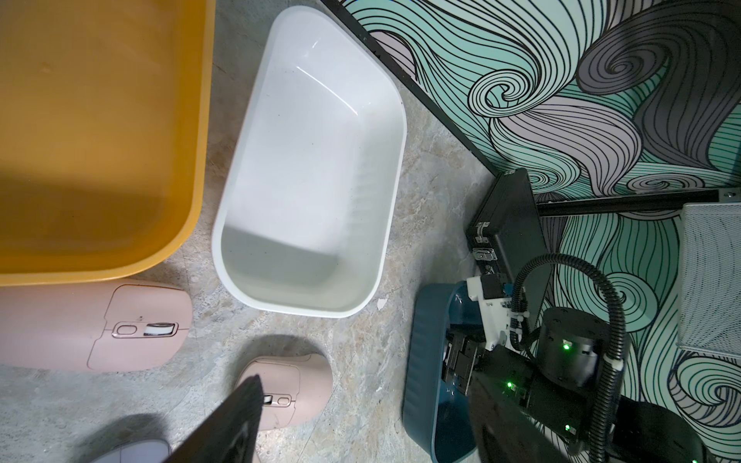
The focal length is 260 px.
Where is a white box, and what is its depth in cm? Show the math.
Location: (305, 311)
Edge pixels: (279, 312), (357, 42)
Size in the image = √((357 − 279)² + (312 − 42)²) = 281 px
Actual size ≈ 24.3 cm
Depth = focal length × actual size ÷ size in the image = 260 × 24.3 ÷ 281 = 22.5 cm
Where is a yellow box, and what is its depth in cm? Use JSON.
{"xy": [192, 168], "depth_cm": 17.1}
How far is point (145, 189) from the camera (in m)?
0.198
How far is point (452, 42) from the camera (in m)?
0.369
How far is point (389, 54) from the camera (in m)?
0.399
